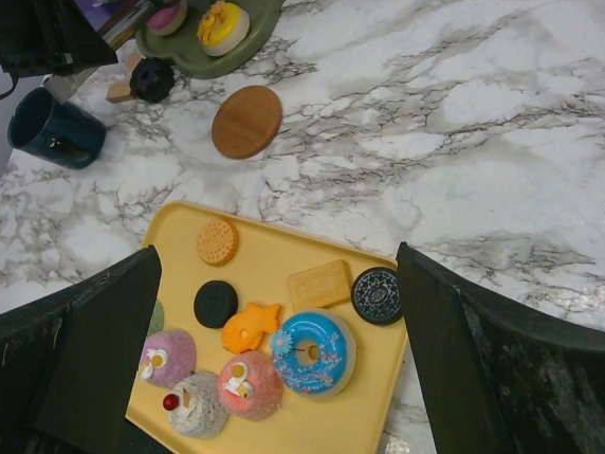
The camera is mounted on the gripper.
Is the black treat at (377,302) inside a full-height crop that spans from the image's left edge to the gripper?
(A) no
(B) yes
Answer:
(A)
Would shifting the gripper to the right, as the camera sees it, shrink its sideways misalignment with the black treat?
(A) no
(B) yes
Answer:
(B)
